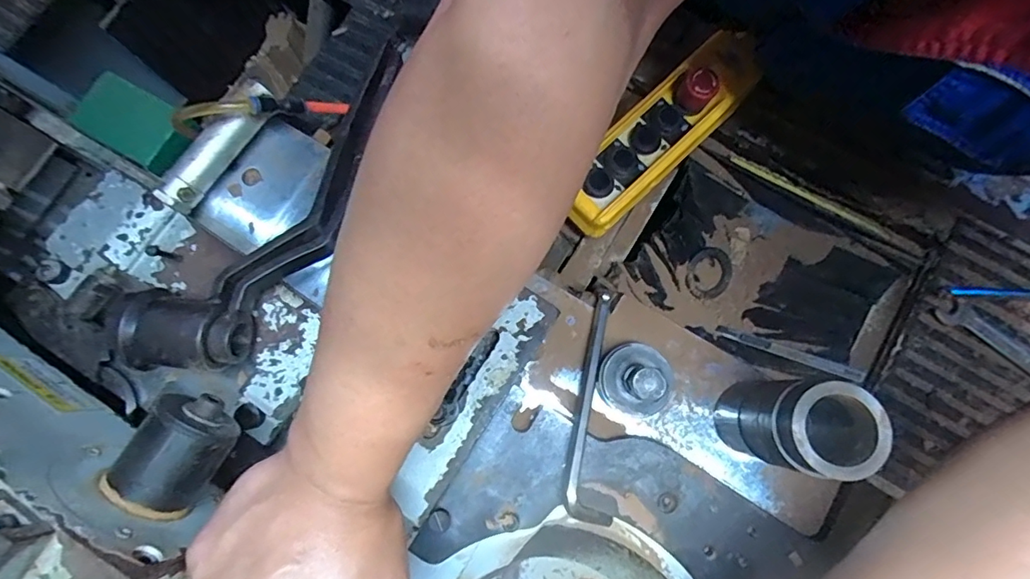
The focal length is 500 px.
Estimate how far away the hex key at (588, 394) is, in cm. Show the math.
Edge pixels: (598, 294), (596, 524)
Real span ≈ 17.8 cm
Span in the image = √((598 − 596)² + (524 − 294)²) = 230 px
Distance from the camera = focal length × real span / span in the image = 500 × 17.8 / 230 = 38.7 cm
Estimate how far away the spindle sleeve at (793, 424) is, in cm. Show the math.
Edge pixels: (713, 414), (893, 437)
Real span ≈ 12.4 cm
Span in the image = √((893 − 713)² + (437 − 414)²) = 181 px
Distance from the camera = focal length × real span / span in the image = 500 × 12.4 / 181 = 34.3 cm
